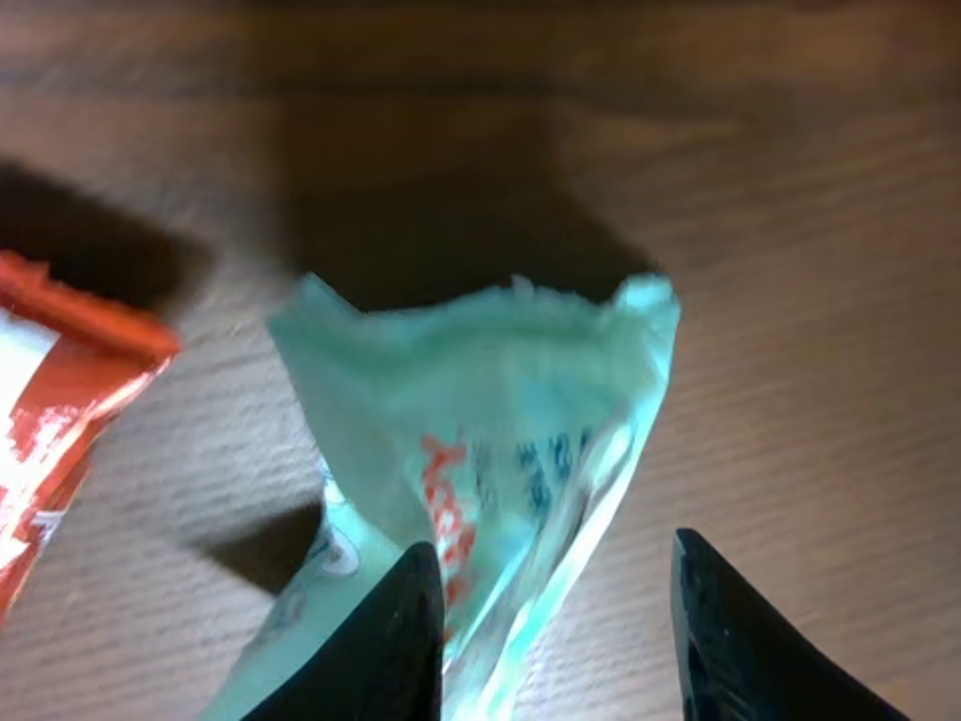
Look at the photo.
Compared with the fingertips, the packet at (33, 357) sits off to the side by 0.082 metres to the left.
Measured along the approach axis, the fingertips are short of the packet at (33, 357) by 0.022 metres.
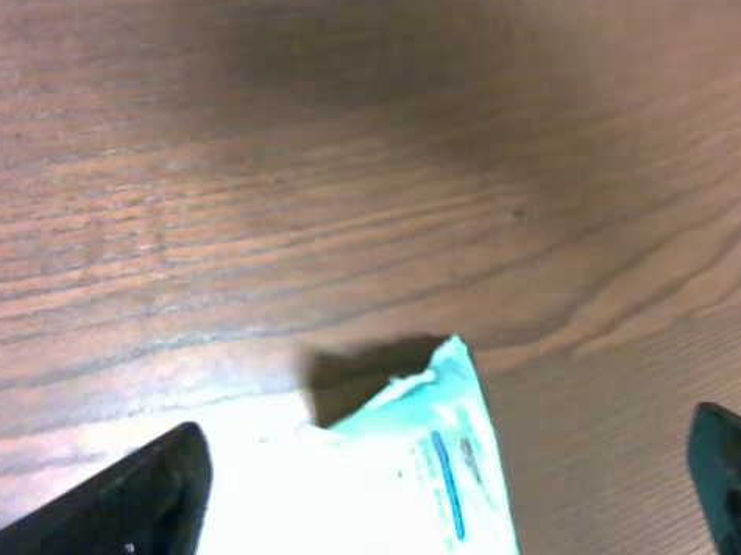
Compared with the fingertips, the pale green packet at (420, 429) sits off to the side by 0.007 metres to the left.
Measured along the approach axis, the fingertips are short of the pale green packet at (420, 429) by 0.104 metres.
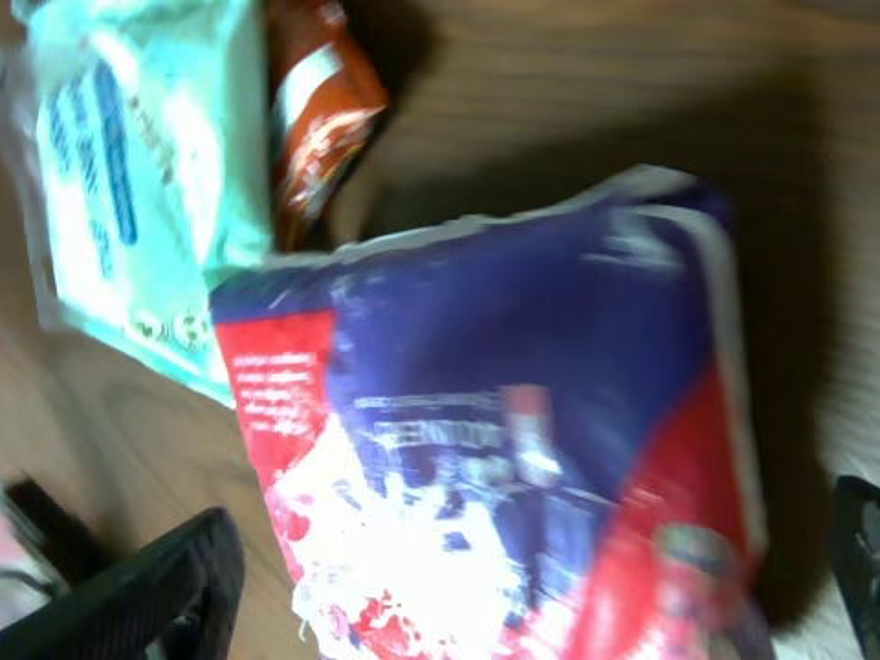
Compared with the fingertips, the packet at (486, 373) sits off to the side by 0.005 metres to the left.
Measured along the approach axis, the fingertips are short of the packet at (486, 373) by 0.018 metres.
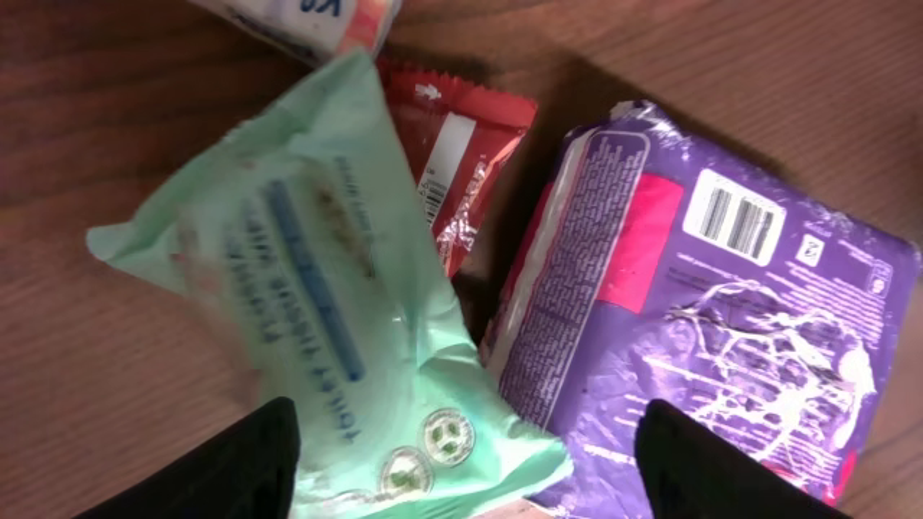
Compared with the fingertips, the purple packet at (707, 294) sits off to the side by 0.068 metres to the right.
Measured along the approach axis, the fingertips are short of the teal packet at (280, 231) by 0.021 metres.
